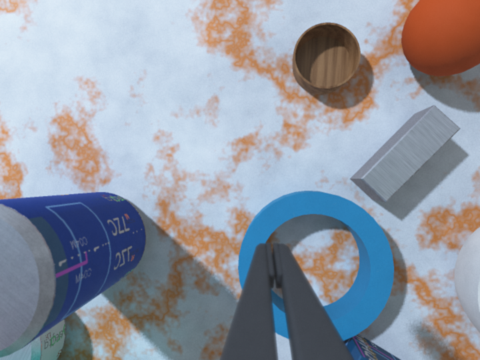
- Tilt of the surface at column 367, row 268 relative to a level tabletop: 90°
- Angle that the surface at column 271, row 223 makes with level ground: 0°
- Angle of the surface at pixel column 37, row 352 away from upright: 44°
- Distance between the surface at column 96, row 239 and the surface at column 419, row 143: 21 centimeters
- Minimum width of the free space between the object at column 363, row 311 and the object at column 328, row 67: 7 centimeters
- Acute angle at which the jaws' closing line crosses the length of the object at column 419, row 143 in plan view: 47°
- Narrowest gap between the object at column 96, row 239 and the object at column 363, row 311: 8 centimeters
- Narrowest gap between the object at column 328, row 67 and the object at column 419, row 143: 5 centimeters
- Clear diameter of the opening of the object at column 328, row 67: 4 centimeters
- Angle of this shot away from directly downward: 5°
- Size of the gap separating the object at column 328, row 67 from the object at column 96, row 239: 16 centimeters
